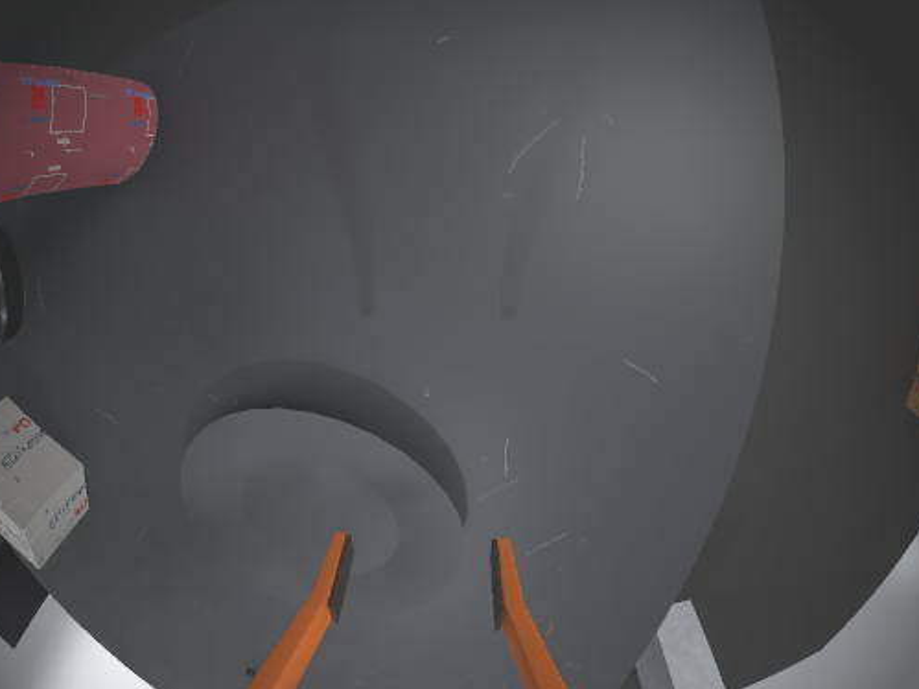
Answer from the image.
TCP centering move for the spot at (713, 142) = right 0.123 metres / up 0.150 metres
end effector to the plate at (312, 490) axial = 0.062 metres
lateral correction for the plate = left
the spot at (470, 546) lateral position vs fingertips = right 0.023 metres
fingertip advance needed to reach the box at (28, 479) = 0.022 metres
TCP to the spot at (713, 142) along tool axis = 0.068 metres
